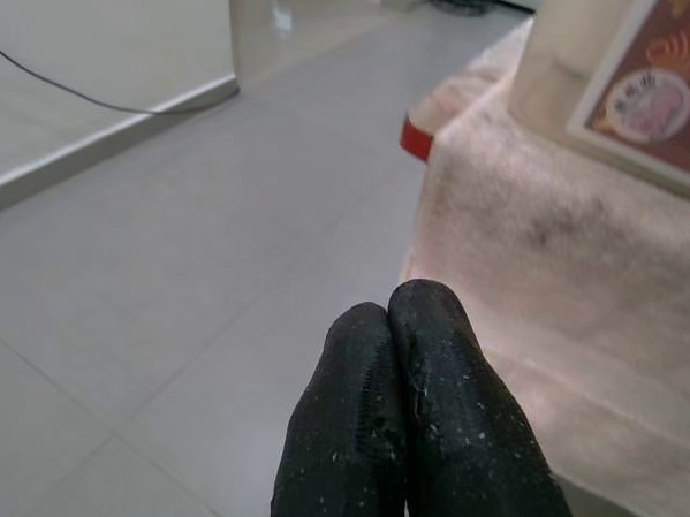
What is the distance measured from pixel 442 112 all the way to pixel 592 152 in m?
0.090

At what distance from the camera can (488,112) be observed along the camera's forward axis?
0.903 feet

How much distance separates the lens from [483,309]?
0.302m

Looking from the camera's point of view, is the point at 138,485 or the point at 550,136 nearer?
the point at 550,136

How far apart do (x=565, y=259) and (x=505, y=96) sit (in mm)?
113

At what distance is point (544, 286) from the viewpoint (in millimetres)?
262

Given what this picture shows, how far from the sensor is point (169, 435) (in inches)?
34.72

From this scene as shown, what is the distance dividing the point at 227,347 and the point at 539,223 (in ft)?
2.848

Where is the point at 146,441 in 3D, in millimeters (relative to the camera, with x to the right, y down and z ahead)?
(-367, 339, 874)

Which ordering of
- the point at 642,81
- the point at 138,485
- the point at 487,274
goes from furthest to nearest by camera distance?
the point at 138,485 > the point at 487,274 > the point at 642,81

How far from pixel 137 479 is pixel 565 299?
2.750ft

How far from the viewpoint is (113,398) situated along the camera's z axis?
3.013 feet

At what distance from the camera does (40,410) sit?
0.895m

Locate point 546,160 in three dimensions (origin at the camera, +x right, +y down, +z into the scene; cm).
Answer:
(10.4, -5.0, 24.0)

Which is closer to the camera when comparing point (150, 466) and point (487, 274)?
point (487, 274)

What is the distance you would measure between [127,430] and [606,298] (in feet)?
2.934

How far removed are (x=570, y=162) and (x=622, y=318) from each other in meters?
0.085

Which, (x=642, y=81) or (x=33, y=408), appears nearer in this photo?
(x=642, y=81)

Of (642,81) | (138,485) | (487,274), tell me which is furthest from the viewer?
(138,485)

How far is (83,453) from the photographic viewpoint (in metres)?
0.853

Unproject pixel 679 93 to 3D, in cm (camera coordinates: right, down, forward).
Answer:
(14.3, -7.1, 20.0)

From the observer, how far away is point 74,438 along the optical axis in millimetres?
869

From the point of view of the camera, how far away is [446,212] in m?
0.279
